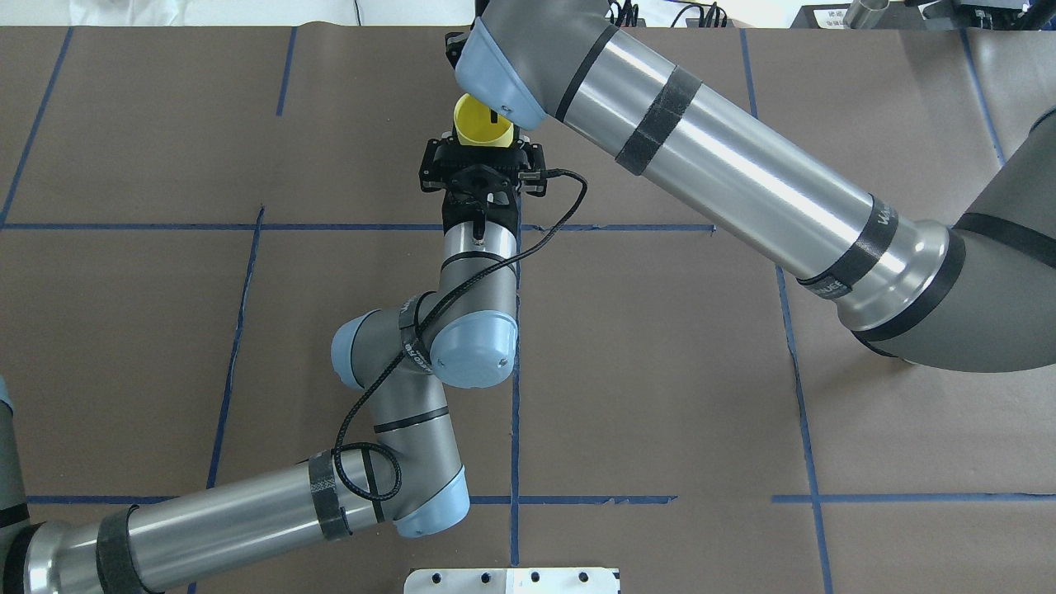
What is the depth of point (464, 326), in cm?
50.2
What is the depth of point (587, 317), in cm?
85.0
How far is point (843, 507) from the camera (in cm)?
76.0
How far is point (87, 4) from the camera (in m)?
1.154
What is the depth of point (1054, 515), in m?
0.760
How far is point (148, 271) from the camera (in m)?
0.863
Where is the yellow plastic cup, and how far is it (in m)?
(473, 124), 0.636 m
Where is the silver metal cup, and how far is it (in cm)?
(860, 14), 107.6 cm
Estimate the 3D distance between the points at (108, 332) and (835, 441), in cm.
103.4
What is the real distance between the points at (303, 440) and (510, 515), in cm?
29.7
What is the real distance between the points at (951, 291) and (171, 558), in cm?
62.2
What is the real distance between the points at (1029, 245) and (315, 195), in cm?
86.4
